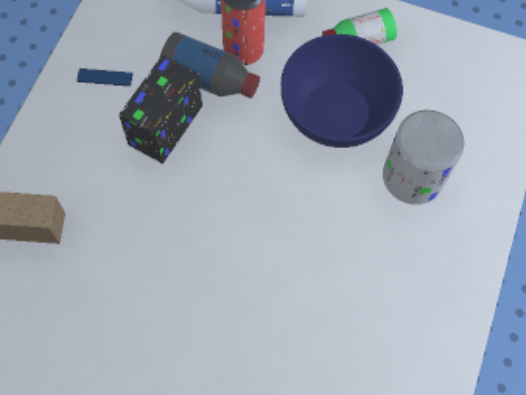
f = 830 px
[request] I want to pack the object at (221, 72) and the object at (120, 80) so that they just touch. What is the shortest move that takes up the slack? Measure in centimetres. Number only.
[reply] 3.9
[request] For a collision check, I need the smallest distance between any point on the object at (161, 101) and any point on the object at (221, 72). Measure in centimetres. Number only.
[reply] 0.7
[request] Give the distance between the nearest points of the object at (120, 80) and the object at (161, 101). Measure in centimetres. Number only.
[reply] 4.3
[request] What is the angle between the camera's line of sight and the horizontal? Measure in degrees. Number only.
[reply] 69
